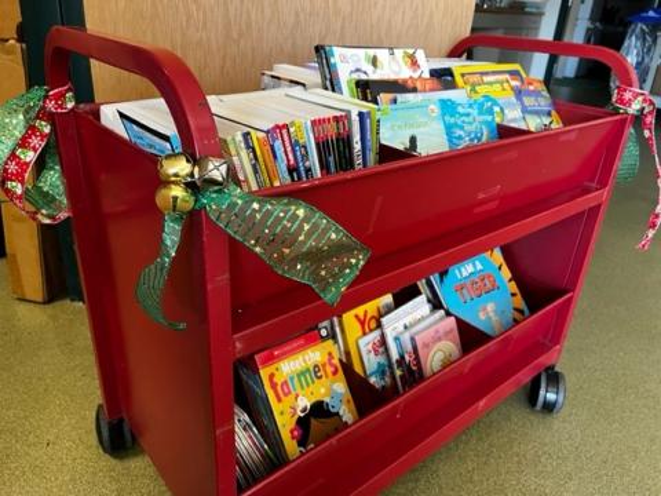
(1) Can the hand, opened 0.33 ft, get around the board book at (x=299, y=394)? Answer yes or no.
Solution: No
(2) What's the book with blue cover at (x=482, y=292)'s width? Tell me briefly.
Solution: Probably around 0.7 ft.
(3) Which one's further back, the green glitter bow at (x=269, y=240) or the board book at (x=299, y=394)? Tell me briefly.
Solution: Looks like the board book.
